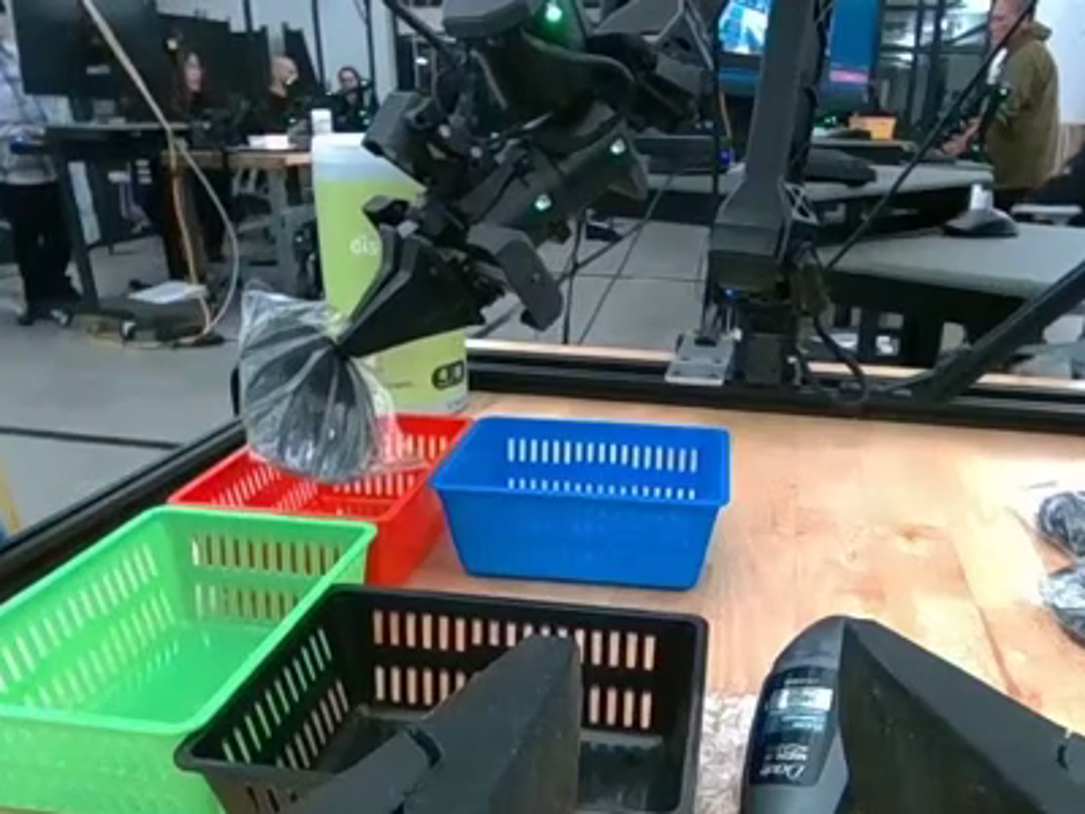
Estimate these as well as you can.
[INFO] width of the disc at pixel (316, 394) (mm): 73
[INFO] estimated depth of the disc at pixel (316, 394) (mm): 451
